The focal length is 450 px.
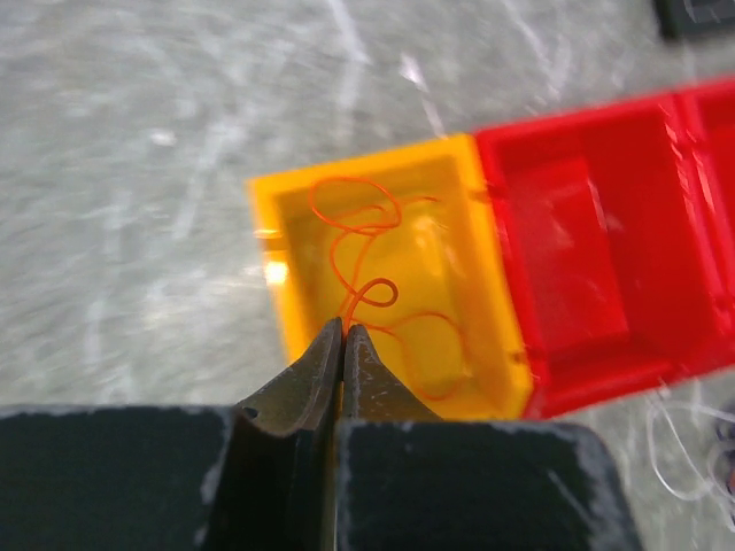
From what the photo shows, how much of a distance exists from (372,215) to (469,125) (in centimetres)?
9.6

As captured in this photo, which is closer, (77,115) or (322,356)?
(322,356)

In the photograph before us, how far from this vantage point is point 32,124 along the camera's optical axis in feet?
0.968

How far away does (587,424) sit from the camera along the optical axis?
12.62 inches

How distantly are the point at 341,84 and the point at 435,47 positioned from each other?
0.073 metres

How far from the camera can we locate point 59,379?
0.292 metres

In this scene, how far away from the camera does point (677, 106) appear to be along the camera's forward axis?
0.811 ft

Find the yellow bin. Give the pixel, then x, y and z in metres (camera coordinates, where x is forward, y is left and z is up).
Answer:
[277, 264], at (0.229, 0.045, 0.007)

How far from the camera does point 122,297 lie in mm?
297

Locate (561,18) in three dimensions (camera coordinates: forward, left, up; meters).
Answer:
(0.327, -0.143, 0.191)

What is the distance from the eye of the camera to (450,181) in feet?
0.853

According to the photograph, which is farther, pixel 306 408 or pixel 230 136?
pixel 230 136

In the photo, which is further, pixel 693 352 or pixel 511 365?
pixel 693 352

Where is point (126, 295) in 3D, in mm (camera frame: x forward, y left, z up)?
(297, 159, -11)

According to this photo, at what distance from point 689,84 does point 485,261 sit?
0.245 m

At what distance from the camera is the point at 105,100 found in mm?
299

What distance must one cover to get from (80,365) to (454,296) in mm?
253

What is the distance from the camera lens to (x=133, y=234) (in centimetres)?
29.8
